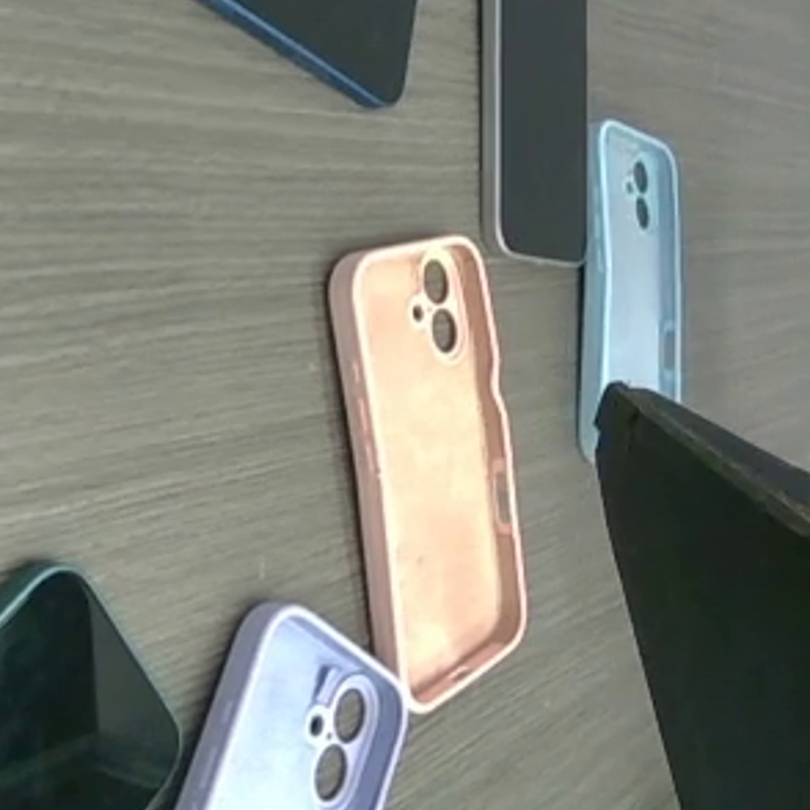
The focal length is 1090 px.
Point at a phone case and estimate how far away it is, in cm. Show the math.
Pixel: (428, 425)
Opposite edges: (403, 245), (461, 688)
Size in pixels = √((461 - 403)² + (688 - 245)²) = 447 px
True size ≈ 15.5 cm
Depth = focal length · true size / size in pixels = 1090 · 15.5 / 447 = 37.8 cm
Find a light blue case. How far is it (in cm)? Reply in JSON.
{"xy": [629, 343], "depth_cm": 48.8}
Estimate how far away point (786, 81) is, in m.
0.693
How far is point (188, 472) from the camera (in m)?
0.296
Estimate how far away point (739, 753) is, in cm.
10.2
